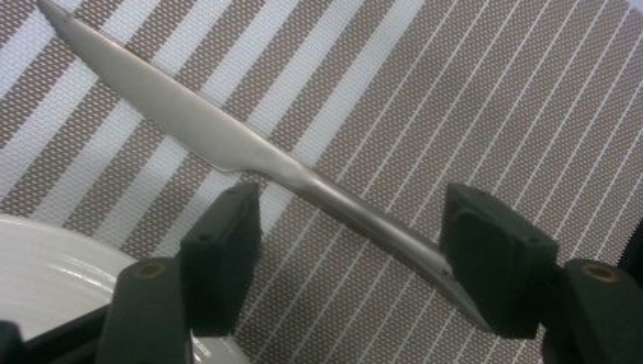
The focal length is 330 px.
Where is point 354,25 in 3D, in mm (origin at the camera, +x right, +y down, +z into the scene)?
(15, -72, 152)

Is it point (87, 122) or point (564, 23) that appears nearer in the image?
point (87, 122)

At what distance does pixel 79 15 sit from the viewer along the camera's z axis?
135mm

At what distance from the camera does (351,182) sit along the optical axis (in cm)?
15.0

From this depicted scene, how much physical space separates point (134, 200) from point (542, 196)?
0.622ft

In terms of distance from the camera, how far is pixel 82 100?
134mm

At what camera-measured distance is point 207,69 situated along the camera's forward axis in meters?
0.141

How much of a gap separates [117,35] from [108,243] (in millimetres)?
86

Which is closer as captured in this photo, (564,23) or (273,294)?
(273,294)

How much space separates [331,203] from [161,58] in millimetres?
95

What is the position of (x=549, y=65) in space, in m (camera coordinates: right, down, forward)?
(0.116, -0.059, 0.166)

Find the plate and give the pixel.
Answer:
(61,273)

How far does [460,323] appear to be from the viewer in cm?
15.5

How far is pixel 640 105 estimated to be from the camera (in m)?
0.173

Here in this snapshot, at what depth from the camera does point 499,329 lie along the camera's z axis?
0.235 ft

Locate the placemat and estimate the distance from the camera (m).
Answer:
(470, 91), 0.159 m

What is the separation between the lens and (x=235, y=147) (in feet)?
0.466

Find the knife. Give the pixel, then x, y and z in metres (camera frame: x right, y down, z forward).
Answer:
[228, 144], at (-0.040, -0.016, 0.142)

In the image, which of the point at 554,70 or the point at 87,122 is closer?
the point at 87,122

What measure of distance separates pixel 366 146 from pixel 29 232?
125 mm
